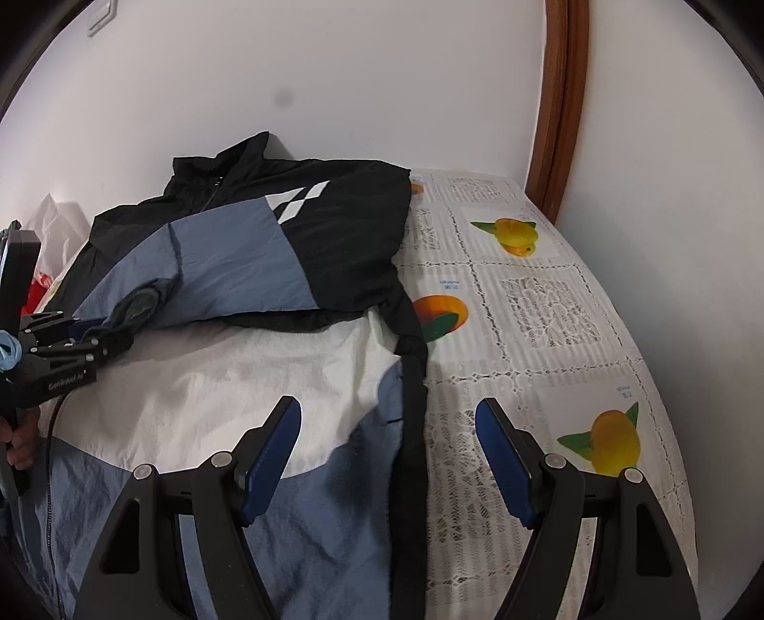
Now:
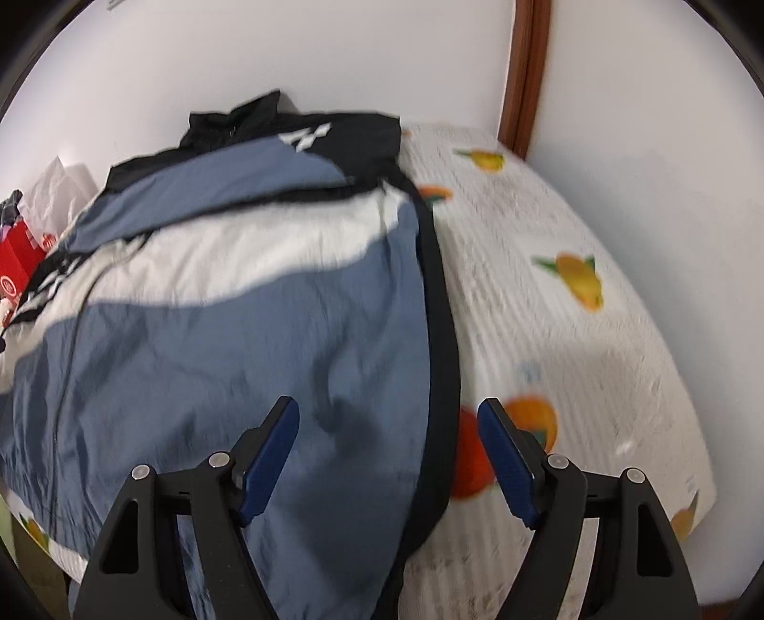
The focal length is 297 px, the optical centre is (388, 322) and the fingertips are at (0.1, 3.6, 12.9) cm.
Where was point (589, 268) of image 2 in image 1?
[631, 427]
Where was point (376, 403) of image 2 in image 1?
out of view
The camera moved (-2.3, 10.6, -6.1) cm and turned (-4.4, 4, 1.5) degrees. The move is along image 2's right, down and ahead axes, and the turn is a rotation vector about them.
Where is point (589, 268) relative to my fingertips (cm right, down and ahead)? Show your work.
Same point in image 1: (631, 427)
Lens distortion: too large to triangulate
Estimated depth ≈ 21.3 cm
Right of the camera ≈ 17.7 cm
Down from the camera ≈ -4.7 cm
Offset = (right, down, depth) - fingertips = (17.7, -4.7, 21.3) - (0.1, 3.6, 12.9) = (17.6, -8.3, 8.4) cm
If I closed now, would that point be between the fingertips? no
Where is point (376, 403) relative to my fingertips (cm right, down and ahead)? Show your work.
Same point in image 1: out of view, so can't triangulate
Estimated depth ≈ 13.6 cm
Right of the camera = (x - centre x) × depth / focal length = (376 - 388) × 13.6 / 297 = -0.5 cm
Down from the camera = (y - centre y) × depth / focal length = (403 - 322) × 13.6 / 297 = 3.7 cm
Offset = (right, down, depth) - fingertips = (-0.5, 3.7, 13.6) - (0.1, 3.6, 12.9) = (-0.6, 0.1, 0.7) cm
If I closed now, would that point be between the fingertips? maybe
